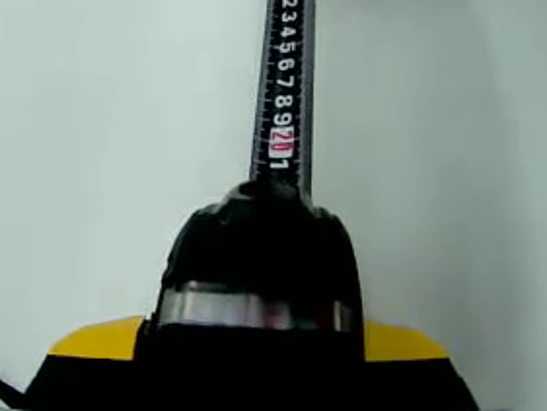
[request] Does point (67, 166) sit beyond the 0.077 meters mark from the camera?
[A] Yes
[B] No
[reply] A
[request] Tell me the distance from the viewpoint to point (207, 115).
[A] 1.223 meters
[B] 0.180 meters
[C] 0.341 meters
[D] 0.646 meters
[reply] B
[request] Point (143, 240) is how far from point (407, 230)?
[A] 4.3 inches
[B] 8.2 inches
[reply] A
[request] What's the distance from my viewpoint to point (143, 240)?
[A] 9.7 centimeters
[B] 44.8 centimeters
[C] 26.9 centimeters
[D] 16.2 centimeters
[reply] D
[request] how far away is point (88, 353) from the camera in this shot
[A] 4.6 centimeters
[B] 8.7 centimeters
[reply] B
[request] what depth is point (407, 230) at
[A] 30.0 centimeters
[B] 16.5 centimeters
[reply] B
